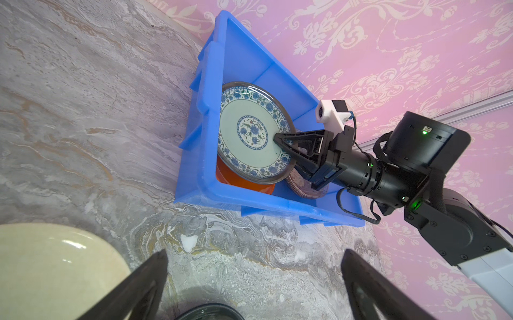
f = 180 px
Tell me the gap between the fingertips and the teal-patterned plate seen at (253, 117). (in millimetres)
approx 218 millimetres
